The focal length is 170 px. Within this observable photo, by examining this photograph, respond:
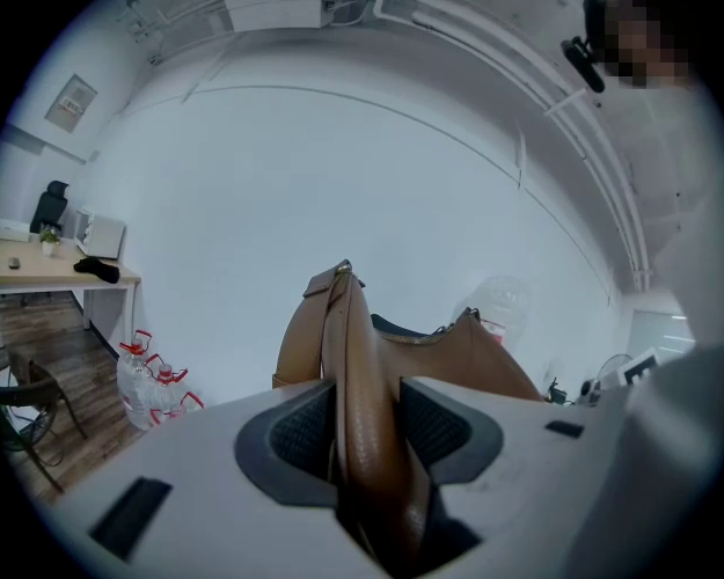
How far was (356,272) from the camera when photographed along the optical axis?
0.734 m

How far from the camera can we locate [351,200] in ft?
2.380

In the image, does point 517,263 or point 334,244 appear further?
point 517,263

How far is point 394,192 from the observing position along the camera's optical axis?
742 mm

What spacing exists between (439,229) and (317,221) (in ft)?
1.845

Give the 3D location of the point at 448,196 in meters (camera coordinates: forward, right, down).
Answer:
(0.769, 0.439, -0.476)

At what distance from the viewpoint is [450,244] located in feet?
2.542

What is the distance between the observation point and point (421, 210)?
2.481 feet

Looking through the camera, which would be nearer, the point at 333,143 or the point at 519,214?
the point at 333,143

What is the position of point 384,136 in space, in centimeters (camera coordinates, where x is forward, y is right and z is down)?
(72.8, 11.0, -79.6)

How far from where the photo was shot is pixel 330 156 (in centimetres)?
70.8

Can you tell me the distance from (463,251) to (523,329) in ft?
1.487

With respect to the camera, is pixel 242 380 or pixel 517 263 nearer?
pixel 242 380

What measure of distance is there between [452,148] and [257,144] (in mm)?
1051

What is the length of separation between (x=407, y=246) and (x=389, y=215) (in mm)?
157

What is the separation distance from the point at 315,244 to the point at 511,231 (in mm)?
1094

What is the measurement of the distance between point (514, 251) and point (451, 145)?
0.725 m

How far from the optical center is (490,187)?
79.1cm

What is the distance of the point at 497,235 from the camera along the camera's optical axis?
2.633ft

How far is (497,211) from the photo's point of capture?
0.799m

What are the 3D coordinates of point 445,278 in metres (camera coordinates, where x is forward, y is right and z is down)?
(0.777, 0.395, -0.053)
